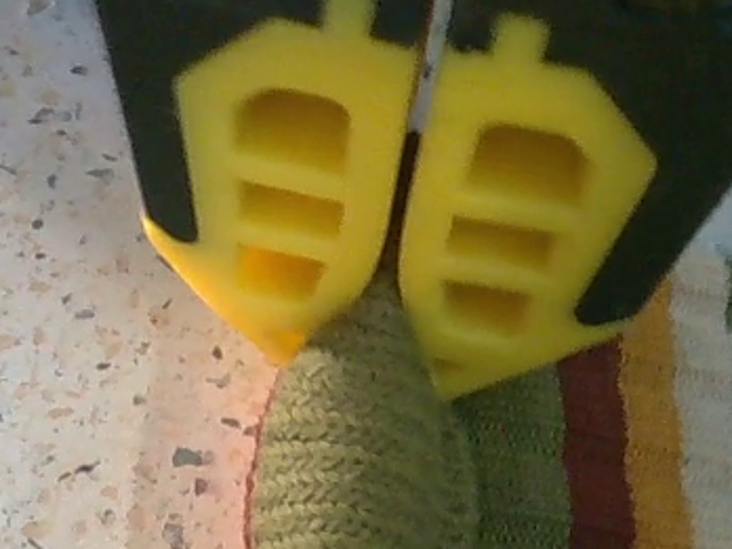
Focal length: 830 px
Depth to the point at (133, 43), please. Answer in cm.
7
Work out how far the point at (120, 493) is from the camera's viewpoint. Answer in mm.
114
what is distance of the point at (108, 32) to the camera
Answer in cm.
7
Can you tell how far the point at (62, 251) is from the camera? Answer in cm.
13
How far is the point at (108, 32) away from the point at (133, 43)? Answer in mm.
2
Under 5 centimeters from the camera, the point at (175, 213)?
No
